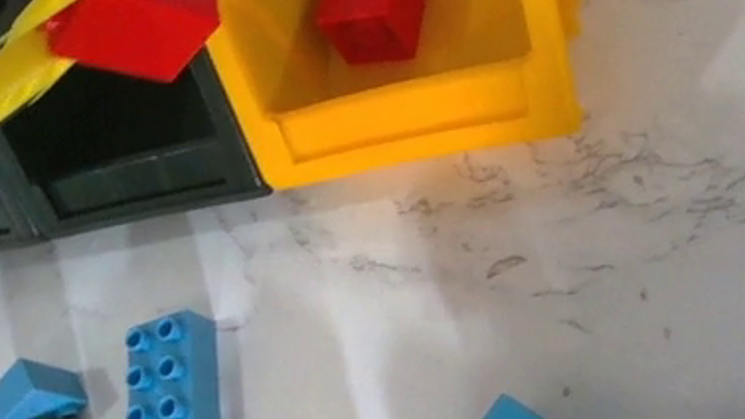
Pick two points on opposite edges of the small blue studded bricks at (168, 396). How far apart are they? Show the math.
Physical span ≈ 3.7 cm
Opposite edges: (127, 396), (220, 396)
Apparent span = 220 - 127 = 93 px
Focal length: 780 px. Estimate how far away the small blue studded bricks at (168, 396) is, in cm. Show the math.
Distance from the camera = focal length * physical span / apparent span = 780 * 3.7 / 93 = 31.0 cm
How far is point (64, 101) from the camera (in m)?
0.36
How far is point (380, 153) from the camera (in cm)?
28.1
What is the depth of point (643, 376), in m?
0.24
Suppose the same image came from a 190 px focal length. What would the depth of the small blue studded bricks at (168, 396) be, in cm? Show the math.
Distance from the camera = focal length * physical span / apparent span = 190 * 3.7 / 93 = 7.6 cm
